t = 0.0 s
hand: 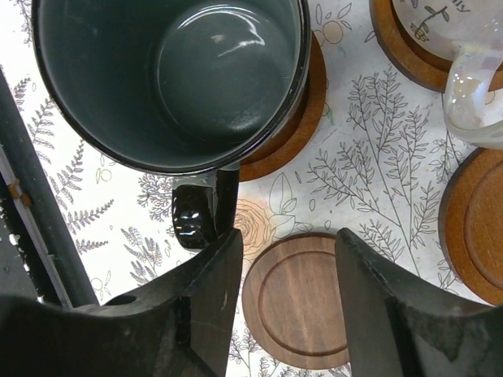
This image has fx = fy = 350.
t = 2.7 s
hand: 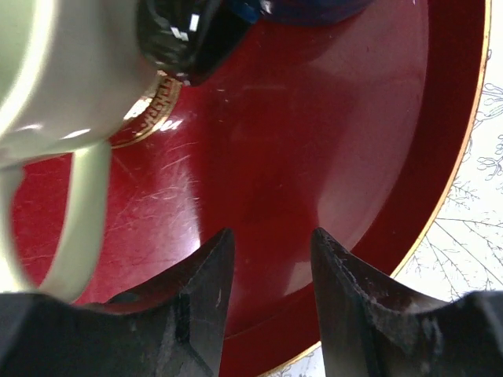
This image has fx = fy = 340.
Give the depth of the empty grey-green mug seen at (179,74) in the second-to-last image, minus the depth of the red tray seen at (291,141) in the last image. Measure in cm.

4.2 centimetres

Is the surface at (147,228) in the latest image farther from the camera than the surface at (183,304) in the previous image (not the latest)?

yep

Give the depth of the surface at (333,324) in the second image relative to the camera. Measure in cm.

8.9 centimetres

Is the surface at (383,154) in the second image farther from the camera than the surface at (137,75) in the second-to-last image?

nope

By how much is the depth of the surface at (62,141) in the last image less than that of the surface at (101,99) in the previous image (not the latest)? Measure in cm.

4.8 centimetres

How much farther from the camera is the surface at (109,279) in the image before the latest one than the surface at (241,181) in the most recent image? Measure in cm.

8.1 centimetres

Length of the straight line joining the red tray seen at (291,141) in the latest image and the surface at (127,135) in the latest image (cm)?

7.2 centimetres

